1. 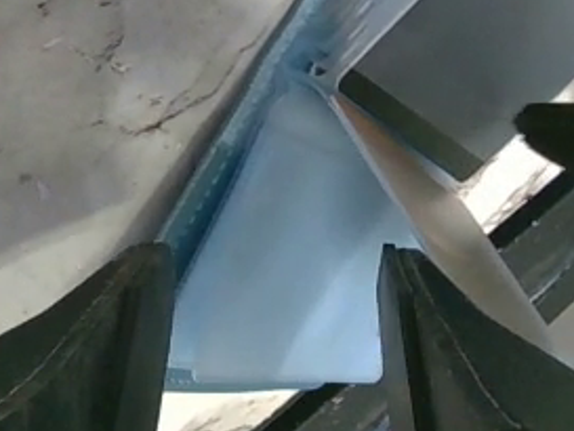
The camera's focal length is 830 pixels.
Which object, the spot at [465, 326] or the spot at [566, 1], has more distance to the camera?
the spot at [566, 1]
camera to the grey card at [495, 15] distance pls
6.8 inches from the camera.
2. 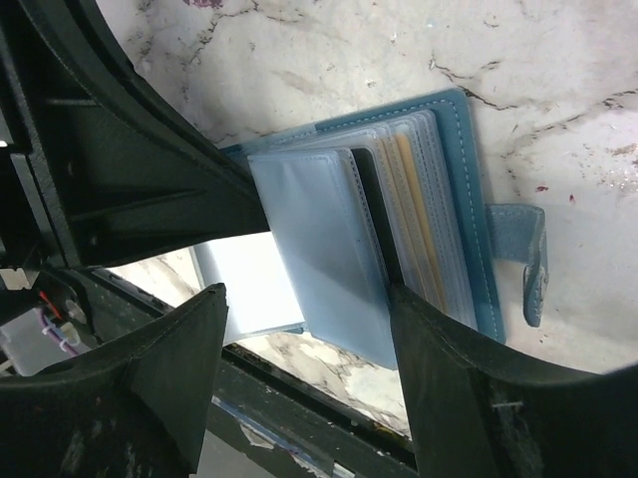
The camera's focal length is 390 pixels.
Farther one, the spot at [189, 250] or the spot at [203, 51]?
It's the spot at [189, 250].
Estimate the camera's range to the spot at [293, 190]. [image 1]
That's 7.1 inches.
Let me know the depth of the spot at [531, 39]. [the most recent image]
It's roughly 4.2 inches from the lens.
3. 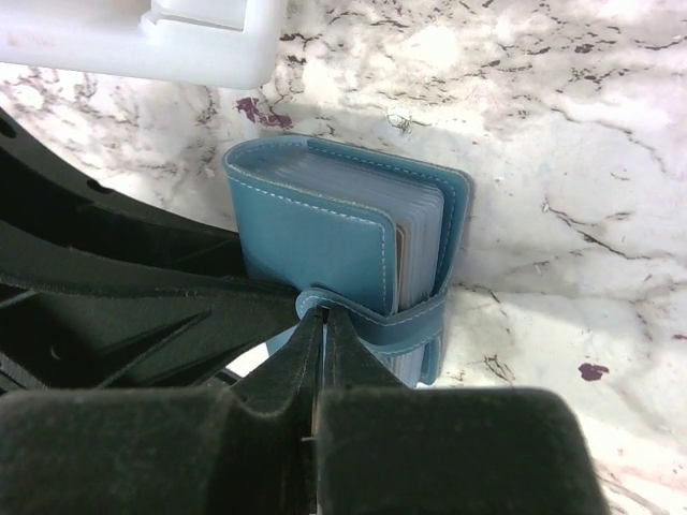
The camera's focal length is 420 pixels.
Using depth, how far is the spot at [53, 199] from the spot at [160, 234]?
They're about 1.4 inches apart.
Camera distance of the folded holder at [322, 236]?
Looks like 4.9 inches.
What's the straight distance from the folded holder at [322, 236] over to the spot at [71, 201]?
I get 3.5 inches.
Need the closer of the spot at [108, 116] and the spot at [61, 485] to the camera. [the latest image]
Pretty sure it's the spot at [61, 485].
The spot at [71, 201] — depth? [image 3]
Maybe 5.5 inches.
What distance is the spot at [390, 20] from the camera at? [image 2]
The depth is 4.9 inches.
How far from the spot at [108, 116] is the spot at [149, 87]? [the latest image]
I get 1.6 inches.
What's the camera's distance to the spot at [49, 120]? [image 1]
Estimated at 5.4 inches.
